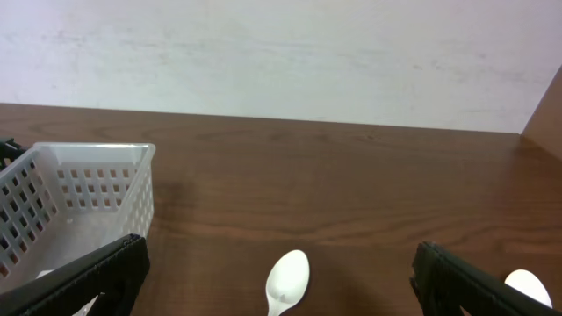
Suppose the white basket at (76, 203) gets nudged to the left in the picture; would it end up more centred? No.
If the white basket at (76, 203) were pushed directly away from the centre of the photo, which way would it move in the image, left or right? Left.
